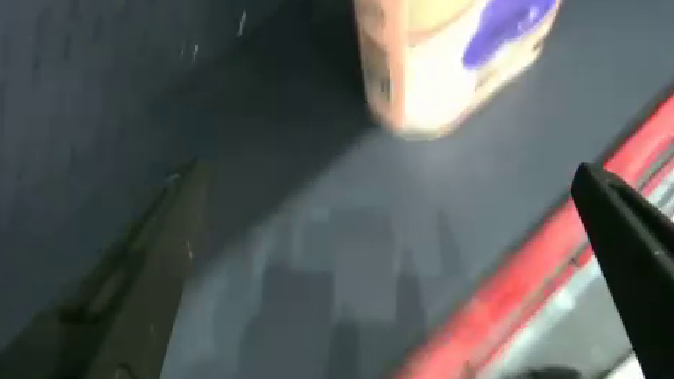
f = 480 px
The distance from the camera to point <306, 228> is 348 mm.
From where the picture was taken, point <575, 19> is about 376 mm away.
Given point <411, 133> and point <529, 308>, the farther one from the lens is point <411, 133>.
Point <363, 292> has a depth from the camera of 319 mm.
In this image, the depth of point <245, 26> is roughly 423 mm.
In this image, the depth of point <284, 258> is roughly 341 mm.
